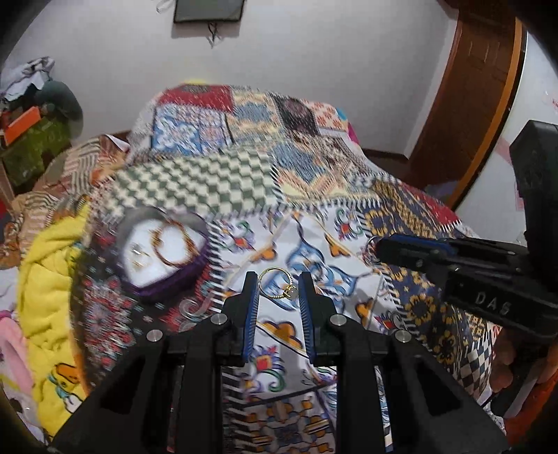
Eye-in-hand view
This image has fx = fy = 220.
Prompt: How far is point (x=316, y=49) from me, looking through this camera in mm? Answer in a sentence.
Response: Relative to the camera, point (x=316, y=49) sits at a depth of 1075 mm.

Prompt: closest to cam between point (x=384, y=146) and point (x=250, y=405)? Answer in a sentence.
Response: Of point (x=384, y=146) and point (x=250, y=405), the one in front from the camera's view is point (x=250, y=405).

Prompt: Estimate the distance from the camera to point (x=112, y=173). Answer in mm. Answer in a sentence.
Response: The camera is separated from point (x=112, y=173) by 400 mm.

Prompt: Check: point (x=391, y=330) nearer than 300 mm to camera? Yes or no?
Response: yes

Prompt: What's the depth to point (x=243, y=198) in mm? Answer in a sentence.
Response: The distance between the camera and point (x=243, y=198) comes out to 266 mm.

